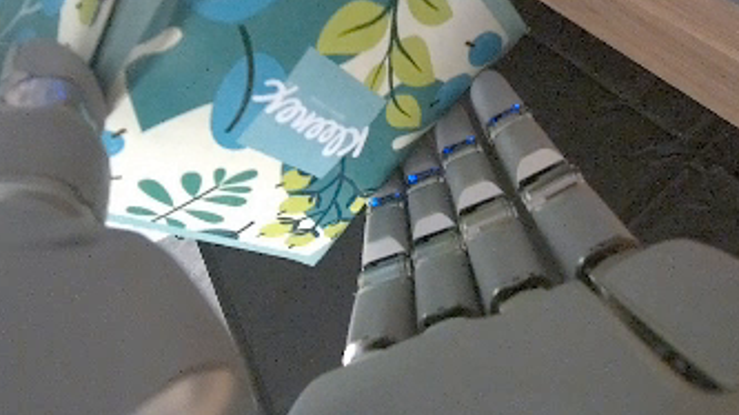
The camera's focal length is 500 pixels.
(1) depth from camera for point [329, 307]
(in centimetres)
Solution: 90.6 cm
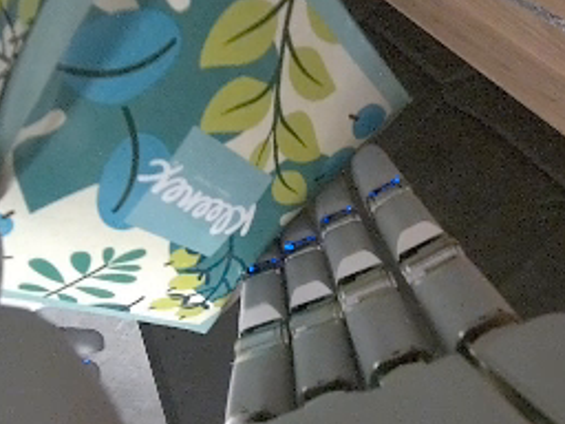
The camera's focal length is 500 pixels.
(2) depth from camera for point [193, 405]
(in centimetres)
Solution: 93.9 cm
